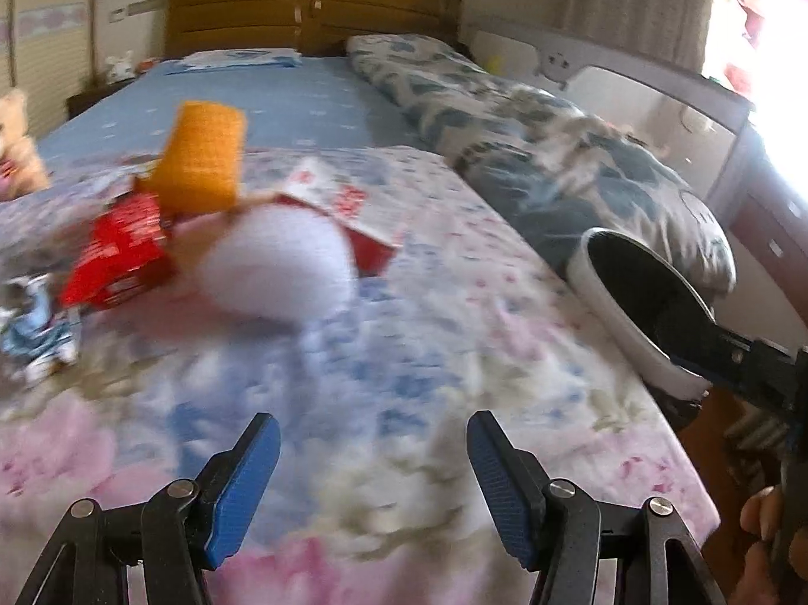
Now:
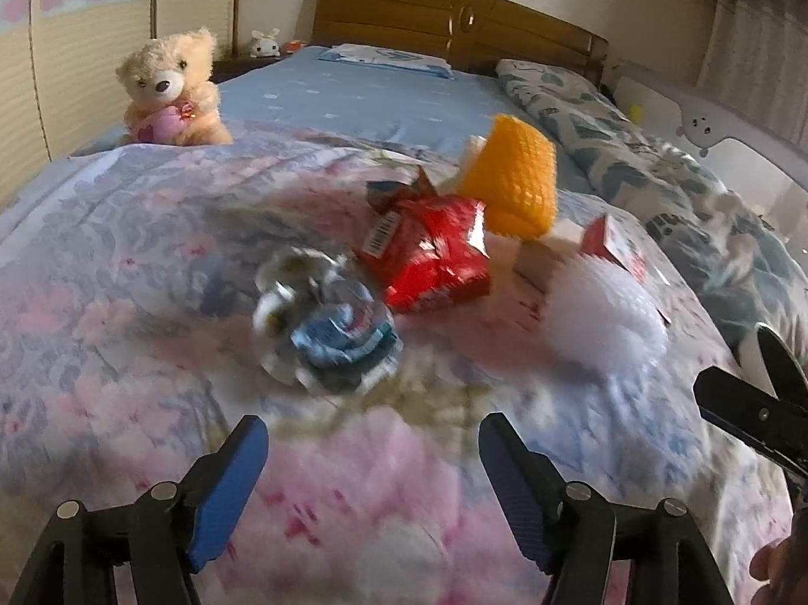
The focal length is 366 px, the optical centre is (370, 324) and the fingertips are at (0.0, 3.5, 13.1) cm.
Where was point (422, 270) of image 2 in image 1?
[93, 268]
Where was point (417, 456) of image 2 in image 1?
[85, 426]
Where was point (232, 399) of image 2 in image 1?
out of view
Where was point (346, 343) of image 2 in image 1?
[31, 343]
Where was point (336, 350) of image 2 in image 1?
[25, 350]
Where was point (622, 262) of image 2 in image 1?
[314, 202]
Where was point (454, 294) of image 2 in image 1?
[143, 280]
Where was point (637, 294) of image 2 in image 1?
[297, 231]
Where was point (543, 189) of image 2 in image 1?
[215, 160]
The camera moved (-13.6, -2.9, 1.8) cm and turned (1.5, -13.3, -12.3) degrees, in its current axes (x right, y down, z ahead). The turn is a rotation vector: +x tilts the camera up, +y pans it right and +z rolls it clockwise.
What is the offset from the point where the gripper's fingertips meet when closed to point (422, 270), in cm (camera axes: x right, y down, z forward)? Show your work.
Same point in image 1: (93, 268)
Lens distortion: too large to triangulate
Depth ≈ 18.1 cm
Right of the camera = (x − centre x) × depth / focal length = (422 − 370) × 18.1 / 366 = 2.6 cm
Down from the camera = (y − centre y) × depth / focal length = (270 − 324) × 18.1 / 366 = -2.7 cm
Offset = (right, down, depth) − fingertips = (2.6, -2.7, 18.1) − (0.0, 3.5, 13.1) = (2.6, -6.2, 5.0) cm
Is that point where the fingertips would close? no
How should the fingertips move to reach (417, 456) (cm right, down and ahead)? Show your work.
Same point in image 1: (85, 426)
Lens distortion: too large to triangulate
Depth ≈ 14.8 cm
Right of the camera ≈ 2.0 cm
Down from the camera ≈ 5.6 cm
Offset = (right, down, depth) − fingertips = (2.0, 5.6, 14.8) − (0.0, 3.5, 13.1) = (2.0, 2.1, 1.7) cm
Is that point where the fingertips would close? no
